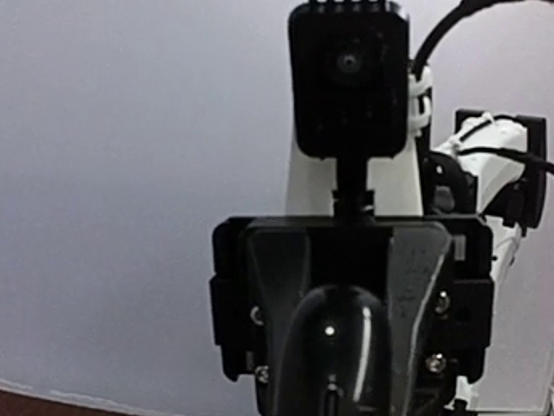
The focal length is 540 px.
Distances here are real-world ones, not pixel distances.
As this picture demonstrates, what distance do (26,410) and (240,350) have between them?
619 mm

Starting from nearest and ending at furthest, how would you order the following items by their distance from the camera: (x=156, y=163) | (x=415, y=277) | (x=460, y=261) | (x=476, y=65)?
(x=415, y=277) → (x=460, y=261) → (x=476, y=65) → (x=156, y=163)

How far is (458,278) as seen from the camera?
0.183m

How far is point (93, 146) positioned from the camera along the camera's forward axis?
2.295 ft

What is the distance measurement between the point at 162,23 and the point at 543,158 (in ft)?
1.603

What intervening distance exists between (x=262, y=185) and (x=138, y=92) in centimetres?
20.4

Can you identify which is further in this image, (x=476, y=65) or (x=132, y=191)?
(x=132, y=191)

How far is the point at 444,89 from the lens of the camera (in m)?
0.649

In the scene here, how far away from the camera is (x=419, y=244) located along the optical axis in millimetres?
161

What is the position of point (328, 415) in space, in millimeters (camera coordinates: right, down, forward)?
(8, 32, 79)

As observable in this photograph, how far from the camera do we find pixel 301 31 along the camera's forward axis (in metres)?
0.147

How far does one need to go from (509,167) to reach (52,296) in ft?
2.066

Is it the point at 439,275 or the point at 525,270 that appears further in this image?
the point at 525,270

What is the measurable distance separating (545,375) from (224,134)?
573 mm

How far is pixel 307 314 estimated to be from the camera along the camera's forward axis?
96 mm

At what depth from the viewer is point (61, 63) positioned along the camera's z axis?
0.687m

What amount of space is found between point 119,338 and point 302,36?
26.54 inches

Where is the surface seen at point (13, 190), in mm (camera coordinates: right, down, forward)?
(-380, -25, 719)

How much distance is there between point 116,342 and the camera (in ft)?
2.420

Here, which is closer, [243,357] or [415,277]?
[415,277]

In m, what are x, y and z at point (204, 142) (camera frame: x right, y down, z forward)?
(-0.093, -0.084, 0.686)

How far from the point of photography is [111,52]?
0.679 m

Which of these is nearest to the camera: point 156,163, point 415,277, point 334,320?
point 334,320
